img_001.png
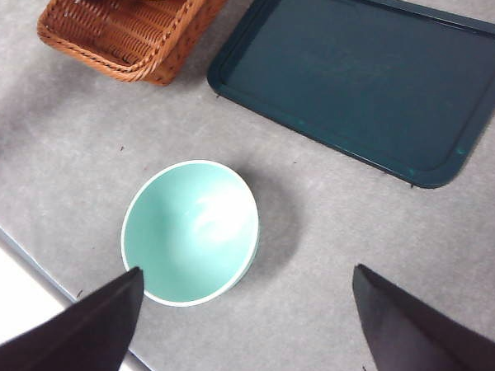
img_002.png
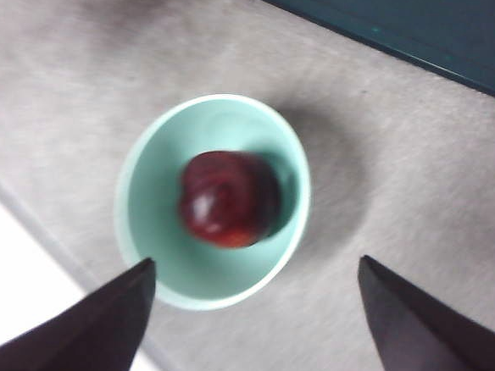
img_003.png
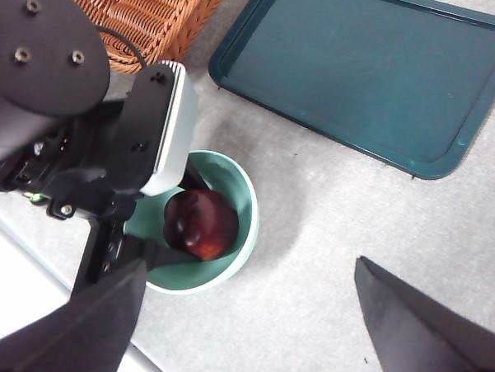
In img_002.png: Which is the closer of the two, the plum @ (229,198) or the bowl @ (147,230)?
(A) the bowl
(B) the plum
B
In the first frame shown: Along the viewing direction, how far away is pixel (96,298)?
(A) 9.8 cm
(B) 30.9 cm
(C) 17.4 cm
A
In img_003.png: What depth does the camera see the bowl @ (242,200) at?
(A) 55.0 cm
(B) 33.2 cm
B
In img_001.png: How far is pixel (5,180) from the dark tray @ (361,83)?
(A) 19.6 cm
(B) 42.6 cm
B
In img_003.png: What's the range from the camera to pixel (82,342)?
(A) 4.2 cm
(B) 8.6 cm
B
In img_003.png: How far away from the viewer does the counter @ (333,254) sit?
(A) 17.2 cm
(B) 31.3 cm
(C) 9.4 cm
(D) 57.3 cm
B
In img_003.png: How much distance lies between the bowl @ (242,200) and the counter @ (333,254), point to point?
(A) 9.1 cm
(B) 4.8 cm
A
